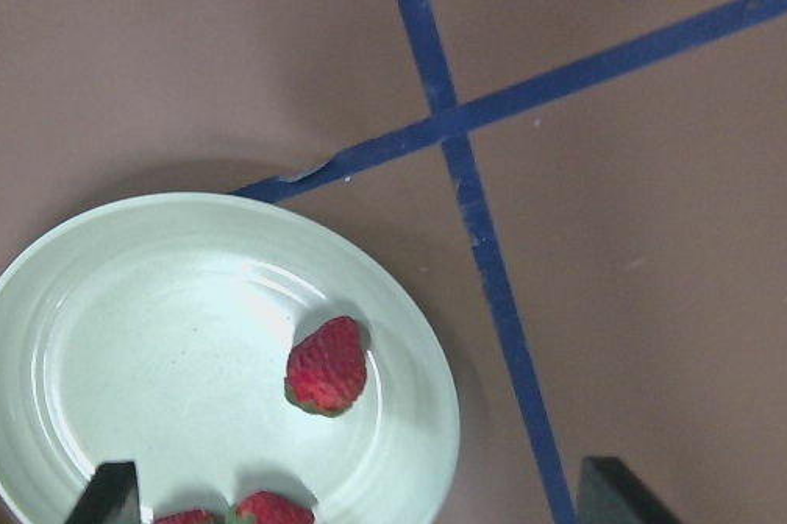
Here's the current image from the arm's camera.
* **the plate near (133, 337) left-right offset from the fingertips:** 3.3 inches to the left.
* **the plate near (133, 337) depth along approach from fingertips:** 5.4 inches.
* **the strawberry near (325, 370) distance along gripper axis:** 4.2 inches.
